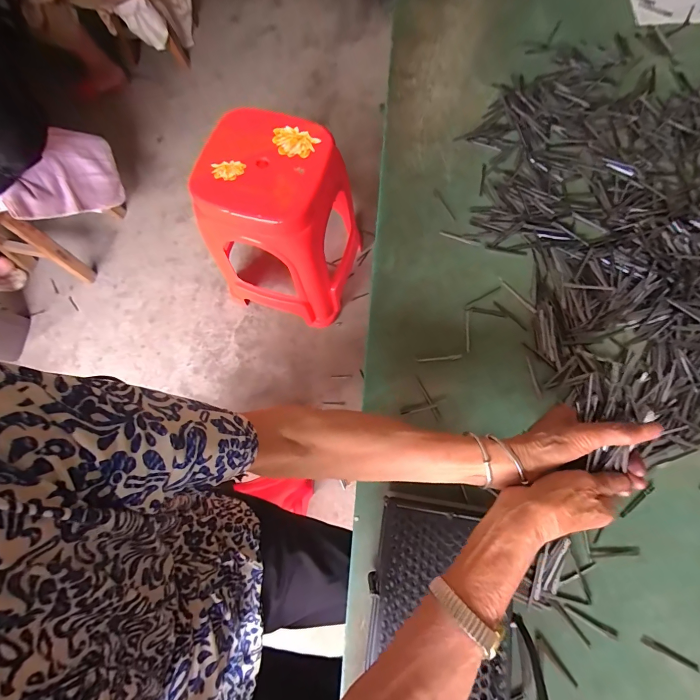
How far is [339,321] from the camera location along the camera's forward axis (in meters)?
1.148

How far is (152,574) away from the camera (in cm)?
28.9

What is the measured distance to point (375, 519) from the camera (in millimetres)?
457

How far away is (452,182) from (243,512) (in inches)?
24.34

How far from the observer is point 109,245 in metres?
1.273

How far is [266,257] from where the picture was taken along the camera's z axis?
1177 mm

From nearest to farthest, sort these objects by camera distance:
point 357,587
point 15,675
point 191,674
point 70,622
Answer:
1. point 15,675
2. point 70,622
3. point 191,674
4. point 357,587

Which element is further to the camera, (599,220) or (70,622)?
(599,220)

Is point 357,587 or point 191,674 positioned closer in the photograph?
point 191,674

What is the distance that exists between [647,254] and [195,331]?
1169 millimetres

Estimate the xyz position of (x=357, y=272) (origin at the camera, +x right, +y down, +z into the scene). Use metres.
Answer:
(0.027, -0.269, 1.192)

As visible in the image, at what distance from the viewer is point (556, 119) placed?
0.602 metres

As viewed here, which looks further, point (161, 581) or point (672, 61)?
point (672, 61)

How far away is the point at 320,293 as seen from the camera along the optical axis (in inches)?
39.97

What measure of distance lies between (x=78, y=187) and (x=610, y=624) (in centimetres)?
159.0

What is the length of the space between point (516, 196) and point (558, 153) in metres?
0.117

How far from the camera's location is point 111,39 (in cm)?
139.5

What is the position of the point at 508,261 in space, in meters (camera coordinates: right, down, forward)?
(0.251, -0.141, 0.545)

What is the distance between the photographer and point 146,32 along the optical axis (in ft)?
4.008

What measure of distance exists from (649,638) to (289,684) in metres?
0.470

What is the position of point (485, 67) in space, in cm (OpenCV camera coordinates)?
(24.8, -51.7, 62.8)

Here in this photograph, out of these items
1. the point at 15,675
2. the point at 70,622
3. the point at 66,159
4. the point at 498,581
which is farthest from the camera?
the point at 66,159

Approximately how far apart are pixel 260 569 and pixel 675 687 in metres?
0.517
